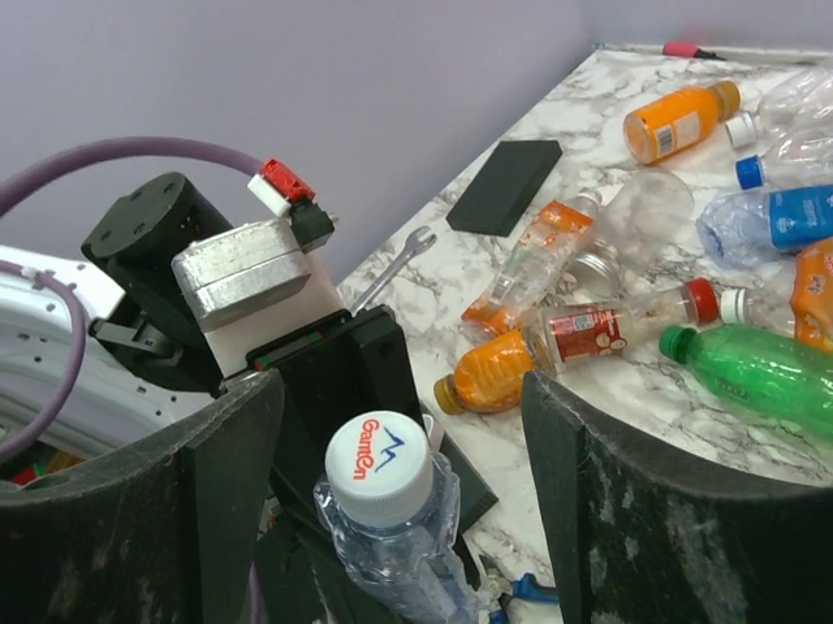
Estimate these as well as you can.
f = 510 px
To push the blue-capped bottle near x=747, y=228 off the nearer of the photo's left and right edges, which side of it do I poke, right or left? Left.
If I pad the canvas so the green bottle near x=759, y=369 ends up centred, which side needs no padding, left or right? Left.
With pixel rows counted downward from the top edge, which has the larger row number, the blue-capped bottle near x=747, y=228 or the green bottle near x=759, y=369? The green bottle.
